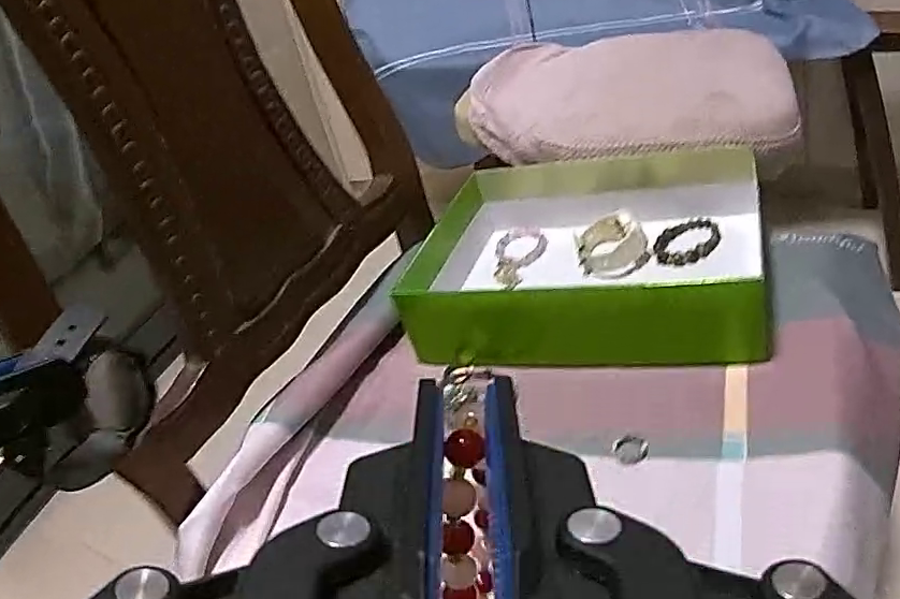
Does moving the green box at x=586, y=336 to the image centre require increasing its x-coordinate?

No.

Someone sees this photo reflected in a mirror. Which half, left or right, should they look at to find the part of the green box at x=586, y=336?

Left.

